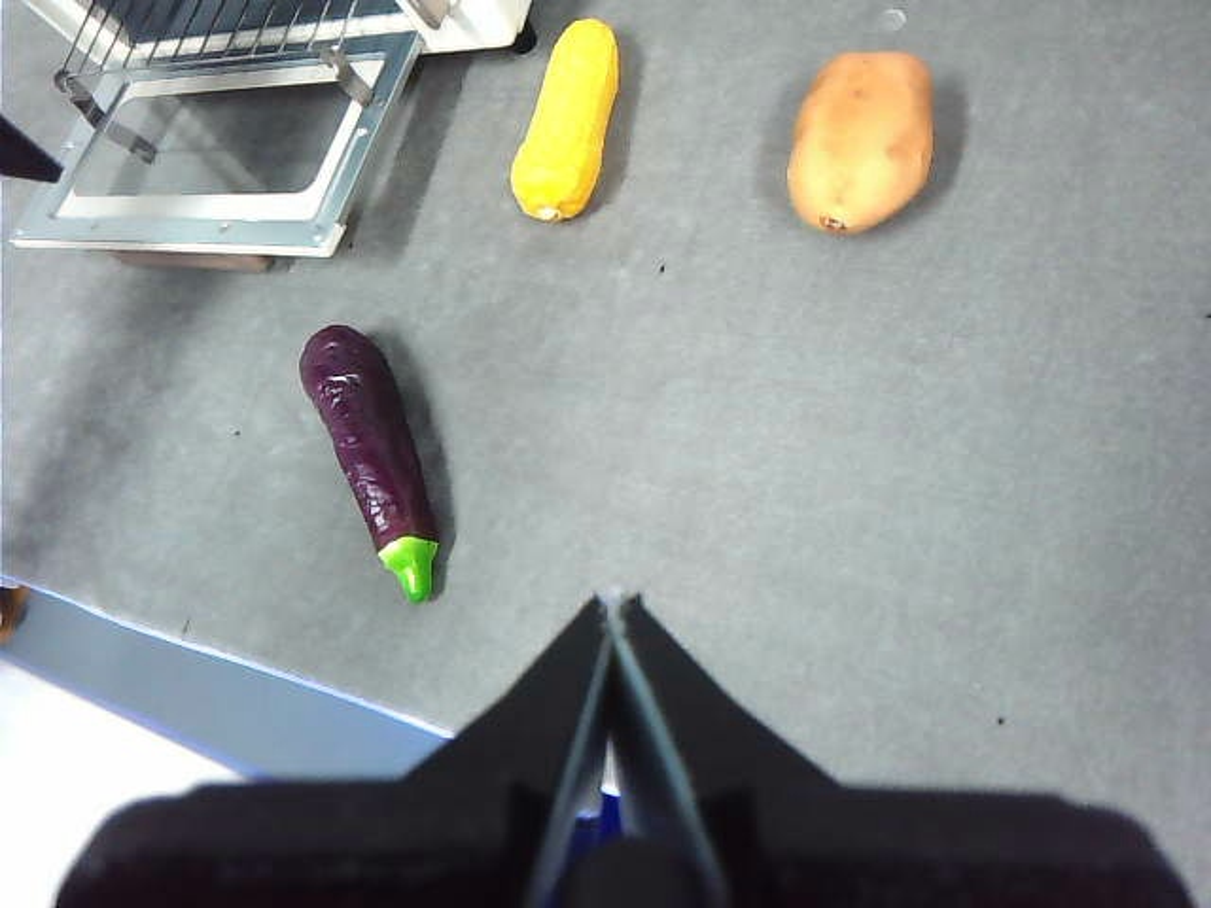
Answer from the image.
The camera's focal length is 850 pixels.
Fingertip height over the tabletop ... 25.0 centimetres
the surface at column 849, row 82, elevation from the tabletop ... 5.5 centimetres
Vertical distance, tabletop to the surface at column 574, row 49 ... 3.7 centimetres
